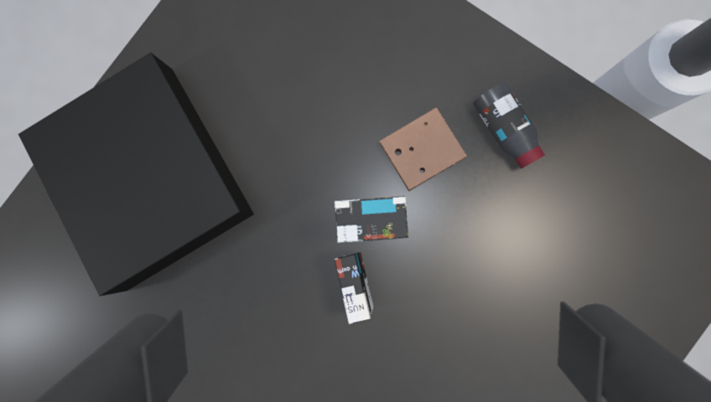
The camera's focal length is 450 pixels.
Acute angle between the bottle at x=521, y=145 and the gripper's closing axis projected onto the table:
62°
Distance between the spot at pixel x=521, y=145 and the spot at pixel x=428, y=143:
10.2cm
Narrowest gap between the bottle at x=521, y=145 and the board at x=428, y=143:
3.8cm
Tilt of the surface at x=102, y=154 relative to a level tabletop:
0°
